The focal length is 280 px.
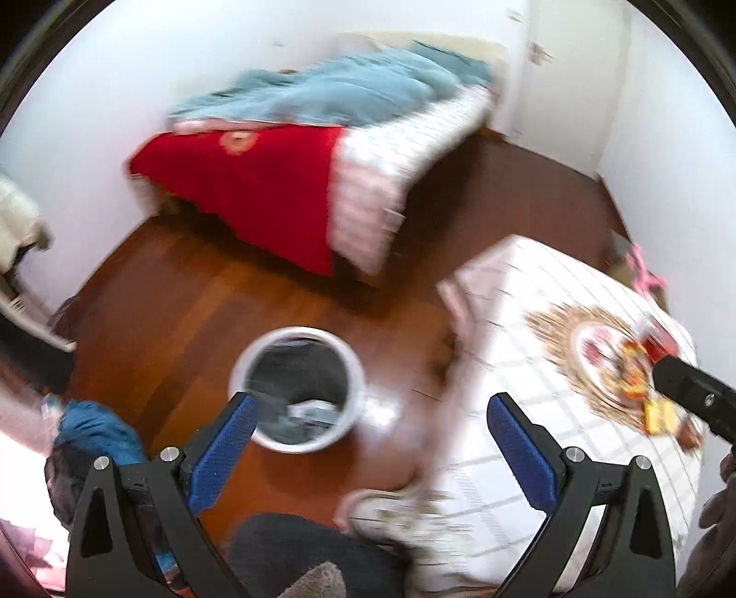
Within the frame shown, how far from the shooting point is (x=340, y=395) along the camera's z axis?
673 mm

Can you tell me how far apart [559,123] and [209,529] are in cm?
311.8

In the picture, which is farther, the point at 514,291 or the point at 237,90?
the point at 237,90

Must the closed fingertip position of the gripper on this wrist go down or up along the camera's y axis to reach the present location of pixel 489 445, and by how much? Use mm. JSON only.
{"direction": "down", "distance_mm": 113}

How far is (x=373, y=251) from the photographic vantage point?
70.9 cm

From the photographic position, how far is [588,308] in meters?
0.378

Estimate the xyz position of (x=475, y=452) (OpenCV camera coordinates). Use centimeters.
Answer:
(11.4, 15.3, 26.7)

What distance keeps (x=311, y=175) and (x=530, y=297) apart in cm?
58.3

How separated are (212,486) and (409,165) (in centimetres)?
68.1

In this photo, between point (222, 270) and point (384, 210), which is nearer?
point (384, 210)

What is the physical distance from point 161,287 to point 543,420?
1.345 metres

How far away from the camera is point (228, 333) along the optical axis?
0.853m

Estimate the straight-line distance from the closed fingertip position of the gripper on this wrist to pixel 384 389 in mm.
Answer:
648

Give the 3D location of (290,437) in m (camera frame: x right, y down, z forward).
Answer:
(-0.188, 0.295, 0.599)

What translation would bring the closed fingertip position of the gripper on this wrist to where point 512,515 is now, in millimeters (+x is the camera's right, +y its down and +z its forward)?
(154, 185, 88)

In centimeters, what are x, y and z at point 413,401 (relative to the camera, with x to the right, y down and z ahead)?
(11.4, 24.0, 73.1)

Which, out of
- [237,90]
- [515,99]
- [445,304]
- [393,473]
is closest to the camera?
[393,473]

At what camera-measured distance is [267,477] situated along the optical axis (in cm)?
60.0

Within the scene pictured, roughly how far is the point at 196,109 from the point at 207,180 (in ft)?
1.701

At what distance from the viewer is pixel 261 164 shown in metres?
0.696

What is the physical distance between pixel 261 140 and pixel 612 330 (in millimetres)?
965

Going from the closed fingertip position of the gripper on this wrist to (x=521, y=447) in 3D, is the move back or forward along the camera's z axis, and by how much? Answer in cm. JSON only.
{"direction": "back", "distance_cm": 5.2}

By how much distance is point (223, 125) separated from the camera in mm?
723

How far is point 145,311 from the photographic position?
906 mm

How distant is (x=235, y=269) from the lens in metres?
1.020

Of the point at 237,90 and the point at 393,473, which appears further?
the point at 237,90

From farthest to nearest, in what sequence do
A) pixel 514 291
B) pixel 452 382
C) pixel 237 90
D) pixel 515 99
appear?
pixel 515 99, pixel 237 90, pixel 452 382, pixel 514 291
